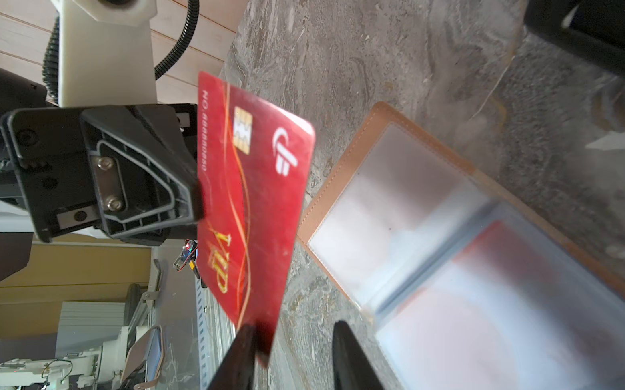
> Which is the far one, the spot at (394,30) or the red card at (253,206)?
The spot at (394,30)
> Calculate the distance from the red card at (253,206) to the spot at (394,30).
18.0 cm
> Looking at this photo, what's the depth of the spot at (512,321)?
11.8 cm
> Calculate the distance from the spot at (186,211) to the spot at (186,193).
0.8 cm
> Need depth of the spot at (325,314) from the camera.
21.2 cm
> Tell me how far into the scene the spot at (506,275) sits, measured from the camera.
12.0 cm
